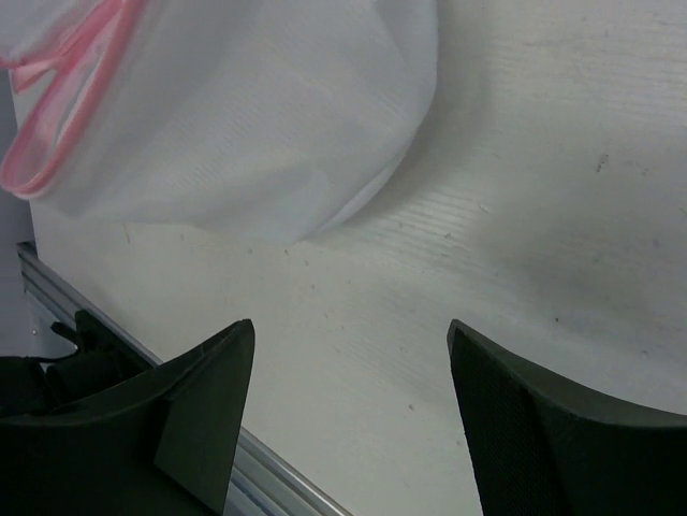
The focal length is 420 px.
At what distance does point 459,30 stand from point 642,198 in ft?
0.330

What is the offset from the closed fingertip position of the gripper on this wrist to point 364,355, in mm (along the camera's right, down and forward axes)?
(9, 37, 108)

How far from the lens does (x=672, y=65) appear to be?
0.463 ft

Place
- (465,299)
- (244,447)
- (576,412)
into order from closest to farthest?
(576,412) → (465,299) → (244,447)

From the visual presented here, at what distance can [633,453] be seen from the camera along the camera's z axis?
0.164ft

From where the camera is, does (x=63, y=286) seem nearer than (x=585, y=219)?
No

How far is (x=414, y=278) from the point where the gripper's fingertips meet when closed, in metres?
0.082

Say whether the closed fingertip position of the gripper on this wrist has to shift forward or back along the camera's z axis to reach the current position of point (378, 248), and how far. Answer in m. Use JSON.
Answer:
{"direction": "forward", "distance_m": 0.083}

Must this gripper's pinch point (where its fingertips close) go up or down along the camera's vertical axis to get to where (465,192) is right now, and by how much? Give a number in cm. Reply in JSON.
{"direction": "up", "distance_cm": 5.1}

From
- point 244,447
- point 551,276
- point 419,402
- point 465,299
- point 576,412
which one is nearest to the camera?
point 576,412

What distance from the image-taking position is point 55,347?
62.2cm

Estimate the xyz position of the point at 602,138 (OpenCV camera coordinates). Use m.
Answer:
(0.095, -0.048, 0.158)

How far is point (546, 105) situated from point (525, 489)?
0.471ft

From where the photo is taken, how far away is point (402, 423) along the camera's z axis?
25.2 centimetres

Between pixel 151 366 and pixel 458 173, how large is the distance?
15.11 inches

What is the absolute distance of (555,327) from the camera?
185 mm

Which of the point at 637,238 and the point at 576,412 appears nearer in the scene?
the point at 576,412

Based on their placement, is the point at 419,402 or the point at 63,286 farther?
the point at 63,286

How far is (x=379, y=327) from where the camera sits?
0.804 feet

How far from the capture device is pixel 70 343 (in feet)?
1.872

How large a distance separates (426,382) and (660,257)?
127 mm

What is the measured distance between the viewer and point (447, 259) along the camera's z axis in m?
0.209

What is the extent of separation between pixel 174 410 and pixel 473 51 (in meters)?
0.176

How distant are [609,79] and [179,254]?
32.2cm

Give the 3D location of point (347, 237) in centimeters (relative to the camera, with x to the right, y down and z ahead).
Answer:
(-0.3, -1.6, 24.4)

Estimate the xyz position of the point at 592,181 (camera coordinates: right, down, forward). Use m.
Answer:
(0.093, -0.033, 0.163)

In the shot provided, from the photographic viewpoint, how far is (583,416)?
0.062 m
